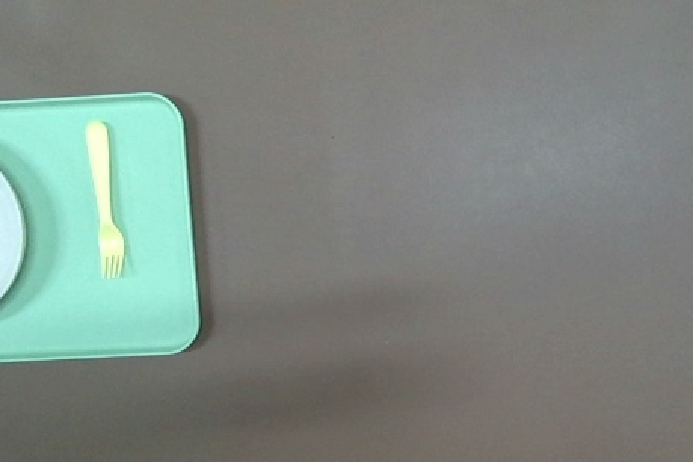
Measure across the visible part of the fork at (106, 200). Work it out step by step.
Real span ~ 15.9 cm
Edges: (97, 121), (115, 277)
Span in pixels = sqrt((115 - 97)**2 + (277 - 121)**2) = 157 px
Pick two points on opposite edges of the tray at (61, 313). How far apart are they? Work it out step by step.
Real span ~ 26.5 cm
Edges: (60, 98), (72, 356)
Span in pixels = sqrt((72 - 60)**2 + (356 - 98)**2) = 258 px
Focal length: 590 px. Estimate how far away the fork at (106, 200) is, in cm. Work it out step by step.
Distance = focal length * real span / span in pixels = 590 * 15.9 / 157 = 59.8 cm
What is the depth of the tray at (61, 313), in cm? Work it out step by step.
Distance = focal length * real span / span in pixels = 590 * 26.5 / 258 = 60.6 cm
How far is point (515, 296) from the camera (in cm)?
59.4
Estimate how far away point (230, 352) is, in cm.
60.5
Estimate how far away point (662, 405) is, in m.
0.599
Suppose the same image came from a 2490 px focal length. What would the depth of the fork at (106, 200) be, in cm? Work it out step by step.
Distance = focal length * real span / span in pixels = 2490 * 15.9 / 157 = 252.2 cm
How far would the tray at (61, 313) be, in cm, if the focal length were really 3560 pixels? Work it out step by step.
Distance = focal length * real span / span in pixels = 3560 * 26.5 / 258 = 365.7 cm
